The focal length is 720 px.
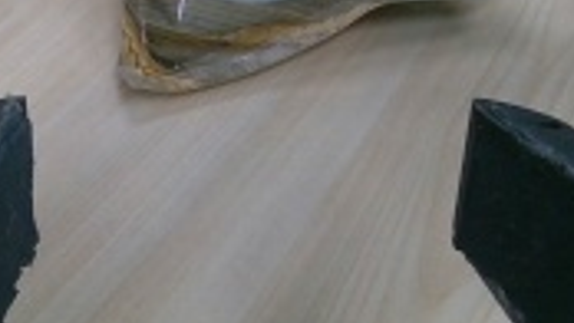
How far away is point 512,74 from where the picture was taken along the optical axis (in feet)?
0.835

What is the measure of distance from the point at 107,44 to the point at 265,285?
0.324ft

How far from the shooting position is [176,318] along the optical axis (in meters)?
0.177

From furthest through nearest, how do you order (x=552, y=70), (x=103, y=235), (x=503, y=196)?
1. (x=552, y=70)
2. (x=103, y=235)
3. (x=503, y=196)

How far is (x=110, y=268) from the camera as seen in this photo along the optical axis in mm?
182

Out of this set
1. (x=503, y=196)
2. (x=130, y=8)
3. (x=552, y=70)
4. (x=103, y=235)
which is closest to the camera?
(x=503, y=196)

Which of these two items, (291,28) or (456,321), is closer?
(456,321)

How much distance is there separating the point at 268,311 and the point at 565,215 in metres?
0.108

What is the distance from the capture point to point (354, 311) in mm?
188

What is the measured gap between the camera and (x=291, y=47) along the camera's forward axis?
239mm

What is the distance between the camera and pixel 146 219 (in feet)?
0.632

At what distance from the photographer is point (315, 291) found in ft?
0.620

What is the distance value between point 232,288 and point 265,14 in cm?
9.1

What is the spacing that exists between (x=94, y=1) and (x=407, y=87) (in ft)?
0.365

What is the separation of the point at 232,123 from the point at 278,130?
1.4 cm

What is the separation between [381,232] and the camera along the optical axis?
0.204 meters

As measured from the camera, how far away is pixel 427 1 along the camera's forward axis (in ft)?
0.893

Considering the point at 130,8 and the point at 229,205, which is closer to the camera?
the point at 229,205

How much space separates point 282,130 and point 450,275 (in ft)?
0.206

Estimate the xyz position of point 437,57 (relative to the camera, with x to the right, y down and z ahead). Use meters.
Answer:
(0.051, -0.036, 0.254)

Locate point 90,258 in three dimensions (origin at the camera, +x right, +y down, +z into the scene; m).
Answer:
(-0.051, 0.025, 0.183)

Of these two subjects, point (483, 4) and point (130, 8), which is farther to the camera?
point (483, 4)

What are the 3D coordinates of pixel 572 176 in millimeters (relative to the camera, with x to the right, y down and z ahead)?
(31, 1, 85)
